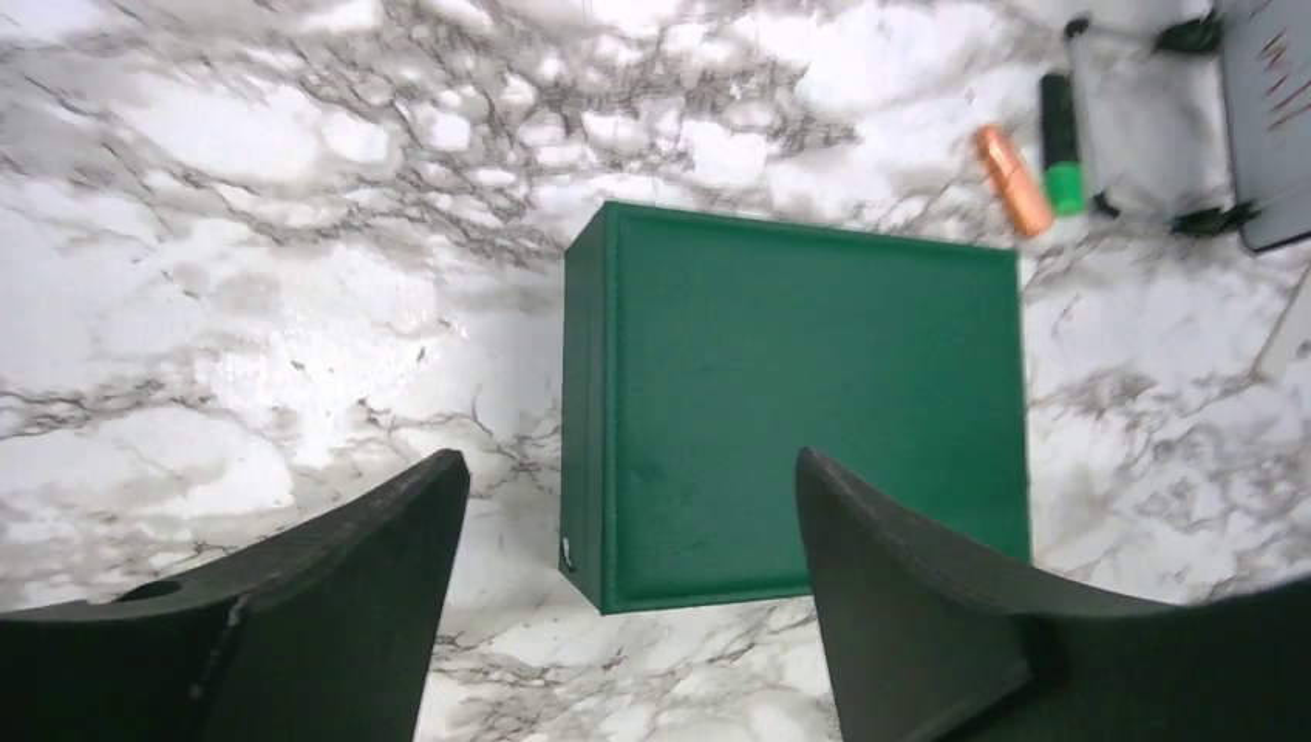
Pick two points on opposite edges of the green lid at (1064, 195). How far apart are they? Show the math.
Real span ≈ 3.8 cm
Opposite edges: (1061, 162), (1067, 215)
Apparent span = √((1067 - 1061)² + (215 - 162)²) = 53 px
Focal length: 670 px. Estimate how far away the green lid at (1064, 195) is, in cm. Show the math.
Distance = focal length · real span / apparent span = 670 · 3.8 / 53 = 48.0 cm
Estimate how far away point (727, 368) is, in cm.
29.1
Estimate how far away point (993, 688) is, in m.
0.06
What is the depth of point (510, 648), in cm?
33.7
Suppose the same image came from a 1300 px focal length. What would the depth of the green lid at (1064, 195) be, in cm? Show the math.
Distance = focal length · real span / apparent span = 1300 · 3.8 / 53 = 93.2 cm
